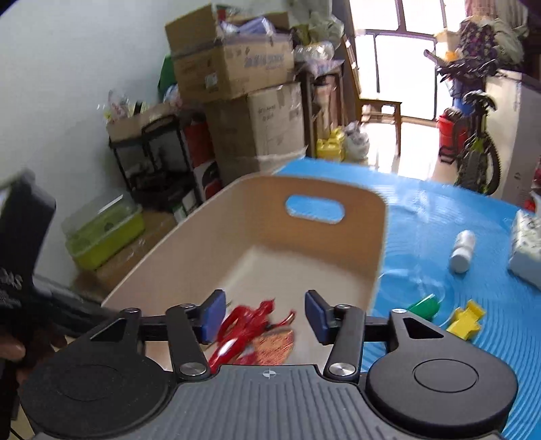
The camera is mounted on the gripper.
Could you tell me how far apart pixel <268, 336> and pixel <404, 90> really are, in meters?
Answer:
3.181 m
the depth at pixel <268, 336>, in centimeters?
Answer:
21.5 cm
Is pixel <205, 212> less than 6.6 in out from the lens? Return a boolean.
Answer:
false
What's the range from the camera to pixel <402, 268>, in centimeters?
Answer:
32.4 cm
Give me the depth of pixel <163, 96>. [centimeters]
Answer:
112.6 cm
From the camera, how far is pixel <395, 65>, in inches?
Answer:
83.3 in
